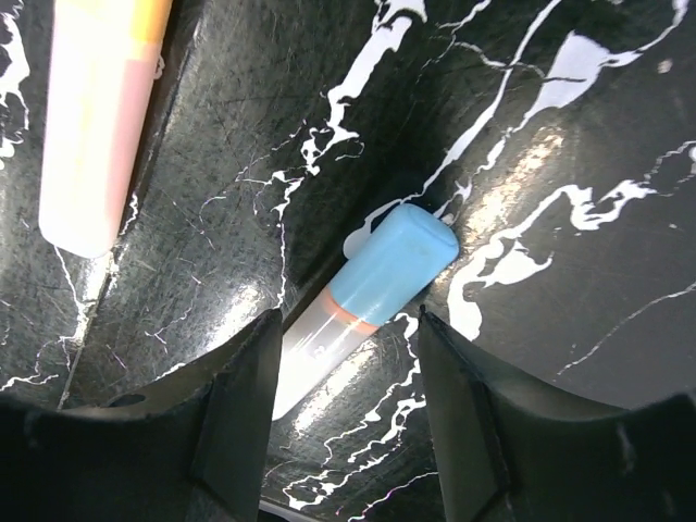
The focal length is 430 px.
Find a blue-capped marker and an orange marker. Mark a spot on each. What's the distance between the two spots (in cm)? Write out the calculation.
Blue-capped marker: pixel (394, 264), depth ~ 12.9 cm
Orange marker: pixel (92, 120), depth ~ 11.1 cm
Difference in the image plane ~ 9.0 cm
Depth difference = 12.9 - 11.1 = 1.8 cm
Straight-line distance = sqrt(difference in the image plane**2 + depth difference**2) = sqrt(9.0**2 + 1.8**2) = 9.2 cm
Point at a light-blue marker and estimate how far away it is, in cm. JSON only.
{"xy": [375, 288], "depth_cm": 13.5}
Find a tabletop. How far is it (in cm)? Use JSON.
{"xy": [566, 326], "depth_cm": 15.9}
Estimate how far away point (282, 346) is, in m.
0.15
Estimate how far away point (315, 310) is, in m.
0.15
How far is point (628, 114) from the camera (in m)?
0.12
